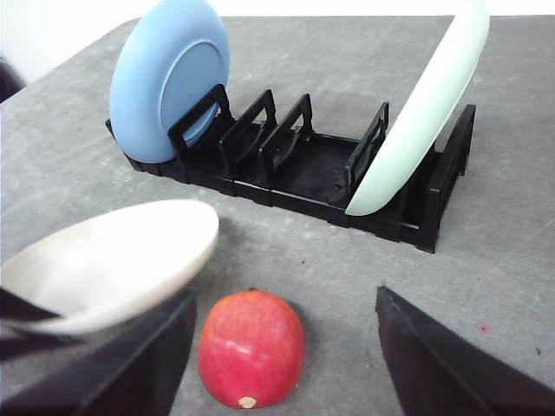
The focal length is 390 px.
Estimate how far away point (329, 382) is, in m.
0.296
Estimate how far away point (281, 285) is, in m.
0.362
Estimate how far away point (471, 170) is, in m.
0.408
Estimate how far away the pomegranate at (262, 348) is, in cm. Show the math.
Actual size ~ 7.4 cm
Opposite edges: (198, 348), (304, 348)
Size in pixels = 304 - 198 = 106 px
Depth = focal length * actual size / size in pixels = 390 * 7.4 / 106 = 27.2 cm
